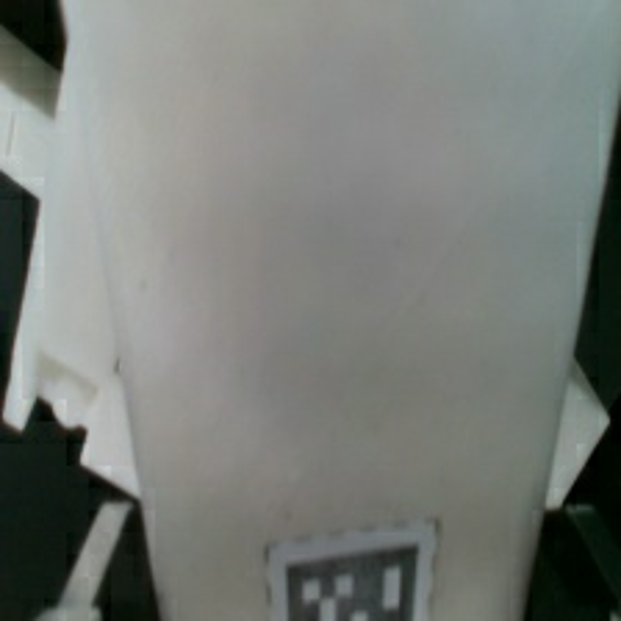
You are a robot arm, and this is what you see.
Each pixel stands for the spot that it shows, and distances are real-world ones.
| the spot at (34,164) to the spot at (59,322) dist | 0.108 m |
| measured depth of the spot at (34,164) | 0.174 m |
| range the spot at (54,54) to the spot at (591,289) | 0.289 m |
| range the spot at (20,411) to the spot at (90,284) | 0.021 m |
| less depth (the spot at (59,322) vs the spot at (54,54)) | the spot at (59,322) |
| distance from camera to the spot at (591,289) | 0.259 m |
